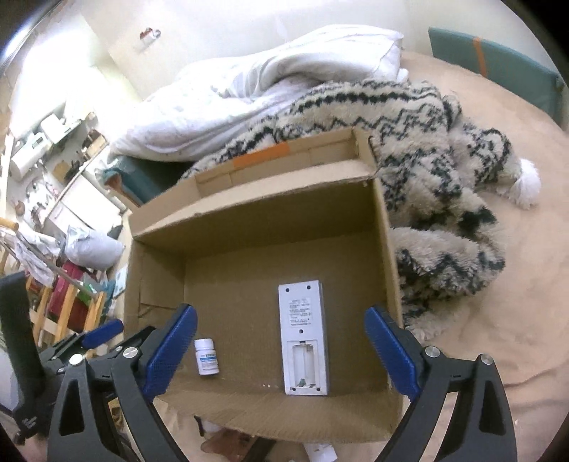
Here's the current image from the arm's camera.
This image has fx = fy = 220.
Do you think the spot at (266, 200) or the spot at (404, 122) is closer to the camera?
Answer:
The spot at (266, 200).
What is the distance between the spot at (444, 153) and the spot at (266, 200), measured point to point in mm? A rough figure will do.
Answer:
234 mm.
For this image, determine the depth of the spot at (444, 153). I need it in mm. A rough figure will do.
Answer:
203 mm.
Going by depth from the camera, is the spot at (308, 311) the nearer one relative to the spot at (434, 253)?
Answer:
No.
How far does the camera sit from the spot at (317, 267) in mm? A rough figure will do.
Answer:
238 mm.
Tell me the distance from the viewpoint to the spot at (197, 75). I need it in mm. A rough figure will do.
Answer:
803 mm.
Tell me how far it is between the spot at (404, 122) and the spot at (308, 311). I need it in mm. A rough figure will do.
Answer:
293 mm.
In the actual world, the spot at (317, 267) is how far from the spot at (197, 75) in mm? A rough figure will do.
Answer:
1166 mm.
